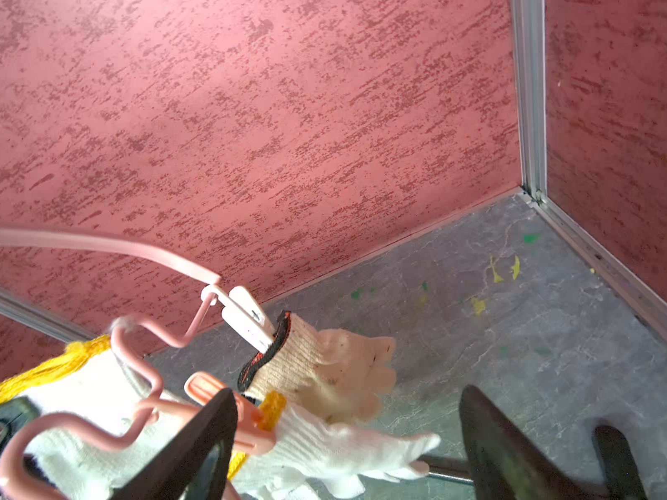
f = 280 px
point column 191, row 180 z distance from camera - 55 centimeters
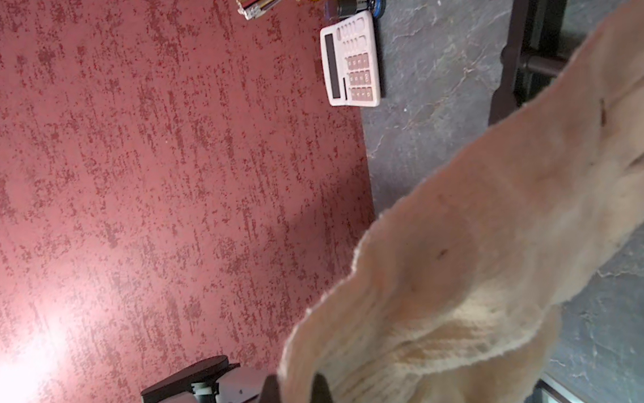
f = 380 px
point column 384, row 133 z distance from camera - 57 centimeters
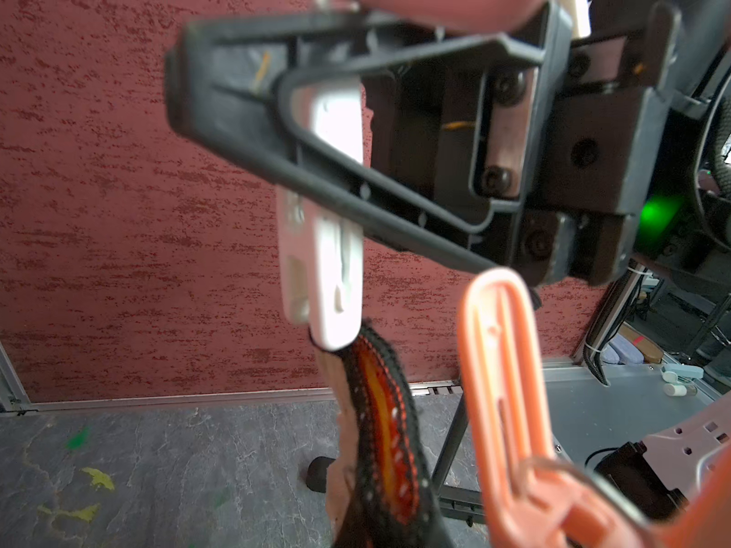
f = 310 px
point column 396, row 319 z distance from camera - 54 centimeters
